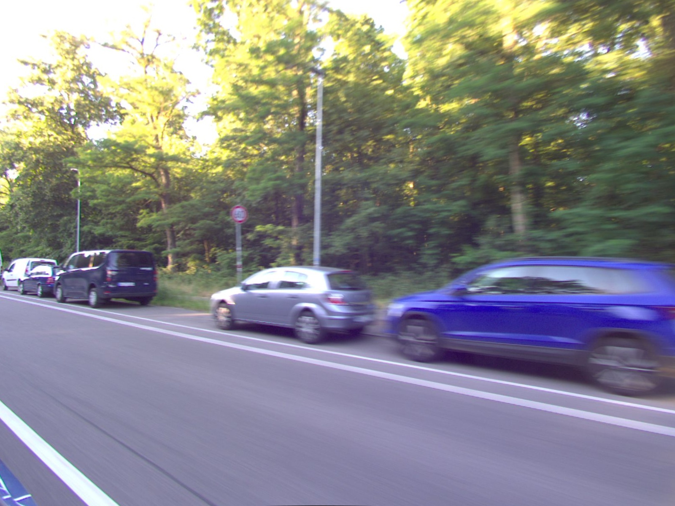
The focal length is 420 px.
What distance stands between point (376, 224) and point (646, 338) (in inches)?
559

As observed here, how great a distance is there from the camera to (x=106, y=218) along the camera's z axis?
32.1 meters

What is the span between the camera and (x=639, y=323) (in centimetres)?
489

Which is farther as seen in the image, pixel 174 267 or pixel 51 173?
pixel 51 173

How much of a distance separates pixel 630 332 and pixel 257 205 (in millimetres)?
18287

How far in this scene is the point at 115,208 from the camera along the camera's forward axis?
28.4 meters

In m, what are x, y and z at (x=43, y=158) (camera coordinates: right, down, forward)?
(-23.20, -7.26, 32.33)

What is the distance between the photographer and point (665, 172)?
487 inches

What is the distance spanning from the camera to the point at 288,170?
60.9 feet

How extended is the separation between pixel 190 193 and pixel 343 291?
2422cm

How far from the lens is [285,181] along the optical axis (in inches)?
684

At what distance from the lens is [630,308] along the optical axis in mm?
4942

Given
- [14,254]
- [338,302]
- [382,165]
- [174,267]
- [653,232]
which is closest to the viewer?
[338,302]

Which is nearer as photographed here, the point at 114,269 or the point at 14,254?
the point at 114,269

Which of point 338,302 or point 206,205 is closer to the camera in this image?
point 338,302

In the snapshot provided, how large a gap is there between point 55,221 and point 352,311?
3461cm

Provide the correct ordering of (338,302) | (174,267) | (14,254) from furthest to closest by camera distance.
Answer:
1. (14,254)
2. (174,267)
3. (338,302)

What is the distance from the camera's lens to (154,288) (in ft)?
48.7

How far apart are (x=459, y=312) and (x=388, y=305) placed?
1.41 meters

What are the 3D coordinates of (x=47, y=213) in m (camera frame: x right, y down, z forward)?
(-23.30, -3.08, 32.97)

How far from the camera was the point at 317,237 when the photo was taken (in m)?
17.6

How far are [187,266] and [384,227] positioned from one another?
1727cm

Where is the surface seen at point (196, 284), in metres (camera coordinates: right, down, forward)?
(-7.18, 1.58, 21.17)
